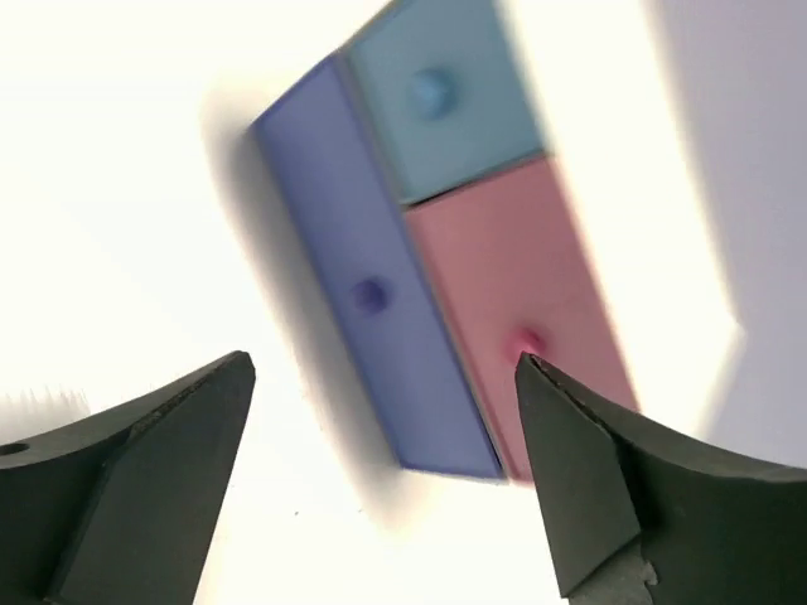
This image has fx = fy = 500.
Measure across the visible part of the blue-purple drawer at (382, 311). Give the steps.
Physical size: about 22.2 cm
Edges: (294, 88), (446, 472)
Size in the image = sqrt((446 - 294)^2 + (472 - 88)^2) = 413 px
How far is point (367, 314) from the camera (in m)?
0.270
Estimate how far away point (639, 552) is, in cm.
7.4
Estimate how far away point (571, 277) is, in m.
0.181
